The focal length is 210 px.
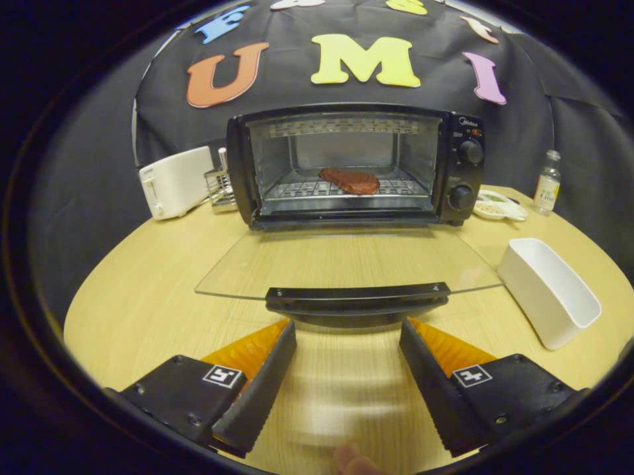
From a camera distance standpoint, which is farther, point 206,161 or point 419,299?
point 206,161

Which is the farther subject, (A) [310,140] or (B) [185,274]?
(A) [310,140]

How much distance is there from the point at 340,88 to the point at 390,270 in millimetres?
625

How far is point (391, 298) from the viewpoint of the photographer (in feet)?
0.429

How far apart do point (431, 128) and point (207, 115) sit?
68.5 centimetres

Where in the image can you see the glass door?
[345, 264]

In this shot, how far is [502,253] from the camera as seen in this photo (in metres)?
0.215

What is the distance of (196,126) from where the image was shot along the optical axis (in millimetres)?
541

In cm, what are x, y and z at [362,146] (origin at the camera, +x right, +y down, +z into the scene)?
(9.5, -23.9, 43.2)

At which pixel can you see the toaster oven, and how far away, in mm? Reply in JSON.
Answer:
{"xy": [357, 165], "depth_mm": 456}

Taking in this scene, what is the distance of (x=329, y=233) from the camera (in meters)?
0.306

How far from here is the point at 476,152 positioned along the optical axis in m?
0.192

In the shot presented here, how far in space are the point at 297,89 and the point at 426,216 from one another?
0.583 m

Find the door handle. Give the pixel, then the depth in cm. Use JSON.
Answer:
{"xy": [357, 297], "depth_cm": 13.5}

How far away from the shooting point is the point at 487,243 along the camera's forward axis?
241 millimetres

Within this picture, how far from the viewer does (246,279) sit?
22.8cm

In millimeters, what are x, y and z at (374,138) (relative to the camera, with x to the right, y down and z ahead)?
(119, -258, 416)

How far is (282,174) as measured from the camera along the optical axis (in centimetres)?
39.1

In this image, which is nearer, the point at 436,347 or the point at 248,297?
the point at 436,347

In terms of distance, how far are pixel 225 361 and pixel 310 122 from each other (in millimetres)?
313
